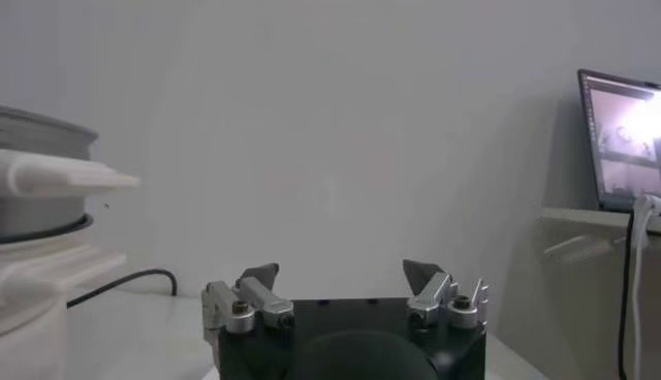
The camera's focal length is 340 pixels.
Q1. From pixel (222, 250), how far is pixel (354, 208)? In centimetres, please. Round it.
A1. The segment joining pixel (222, 250) and pixel (354, 208) has a length of 24 centimeters.

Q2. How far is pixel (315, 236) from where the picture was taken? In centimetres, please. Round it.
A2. The picture puts pixel (315, 236) at a depth of 61 centimeters.

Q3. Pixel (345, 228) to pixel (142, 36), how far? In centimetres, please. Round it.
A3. Pixel (345, 228) and pixel (142, 36) sit about 46 centimeters from each other.

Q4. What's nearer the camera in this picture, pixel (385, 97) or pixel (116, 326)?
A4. When pixel (385, 97) and pixel (116, 326) are compared by distance to the camera, the closer is pixel (116, 326).

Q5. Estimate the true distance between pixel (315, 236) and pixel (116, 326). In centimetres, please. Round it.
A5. Pixel (315, 236) and pixel (116, 326) are 32 centimeters apart.

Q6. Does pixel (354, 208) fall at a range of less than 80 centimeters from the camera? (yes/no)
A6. Yes

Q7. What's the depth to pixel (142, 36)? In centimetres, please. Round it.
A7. The depth of pixel (142, 36) is 54 centimeters.

